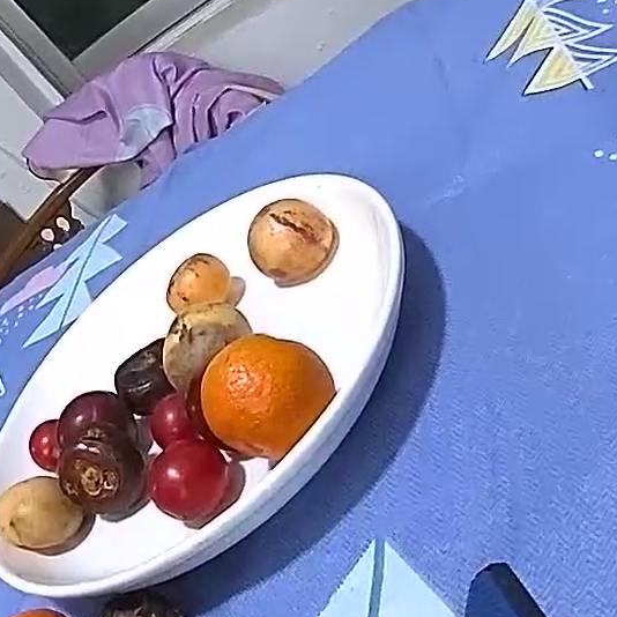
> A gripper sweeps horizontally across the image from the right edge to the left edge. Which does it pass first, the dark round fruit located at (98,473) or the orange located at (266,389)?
The orange
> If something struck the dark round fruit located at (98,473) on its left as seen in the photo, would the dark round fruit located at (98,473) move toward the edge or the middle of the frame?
The middle
